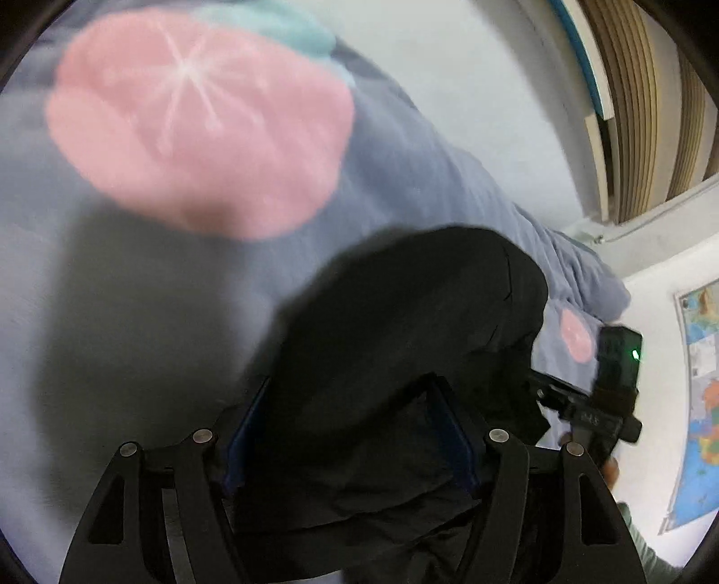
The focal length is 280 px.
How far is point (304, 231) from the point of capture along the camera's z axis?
0.382 ft

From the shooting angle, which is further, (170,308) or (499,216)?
(499,216)

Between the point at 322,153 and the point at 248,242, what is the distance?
2.30 inches

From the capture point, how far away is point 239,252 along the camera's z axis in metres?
0.098

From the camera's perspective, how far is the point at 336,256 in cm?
13.1

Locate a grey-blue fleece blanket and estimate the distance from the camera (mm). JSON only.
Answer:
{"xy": [134, 292], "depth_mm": 74}

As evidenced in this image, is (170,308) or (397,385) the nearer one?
(170,308)

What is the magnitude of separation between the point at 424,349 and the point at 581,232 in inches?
30.16

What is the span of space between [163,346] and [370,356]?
0.251ft

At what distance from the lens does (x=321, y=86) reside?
0.115 meters

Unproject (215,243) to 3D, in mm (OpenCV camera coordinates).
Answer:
(-52, -24, 93)

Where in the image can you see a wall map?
(701,395)

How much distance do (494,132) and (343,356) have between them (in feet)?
1.215

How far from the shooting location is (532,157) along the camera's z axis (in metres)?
0.325

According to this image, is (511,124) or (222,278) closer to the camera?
(222,278)

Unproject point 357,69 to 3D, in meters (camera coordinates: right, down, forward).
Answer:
(0.002, -0.170, 0.145)

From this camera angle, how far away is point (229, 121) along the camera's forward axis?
0.287 feet

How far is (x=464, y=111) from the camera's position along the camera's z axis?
0.851ft

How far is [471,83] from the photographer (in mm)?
218
